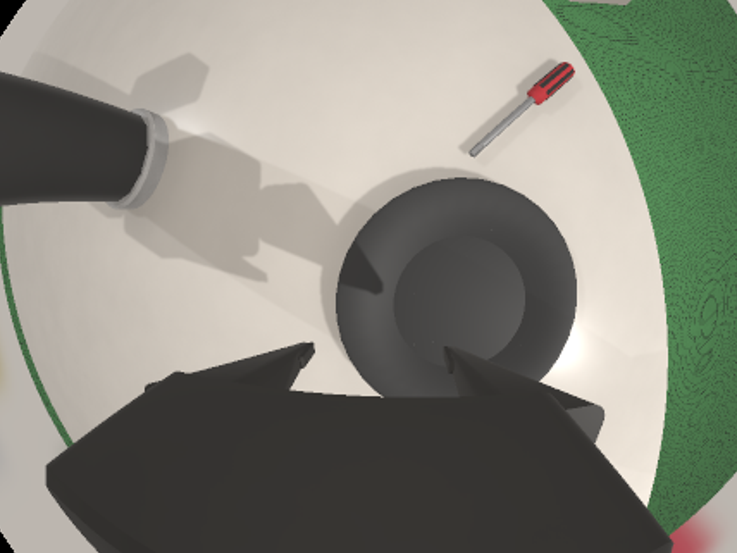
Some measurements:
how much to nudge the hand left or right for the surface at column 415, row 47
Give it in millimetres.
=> From here, 21 millimetres to the right.
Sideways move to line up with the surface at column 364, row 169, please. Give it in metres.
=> That's 0.012 metres to the left.
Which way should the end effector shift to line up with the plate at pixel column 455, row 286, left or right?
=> Right!
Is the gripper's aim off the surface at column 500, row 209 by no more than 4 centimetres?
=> no
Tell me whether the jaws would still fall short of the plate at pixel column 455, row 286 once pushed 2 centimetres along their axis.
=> yes
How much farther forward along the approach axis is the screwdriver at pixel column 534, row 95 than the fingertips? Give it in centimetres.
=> That'd be 4.2 centimetres.
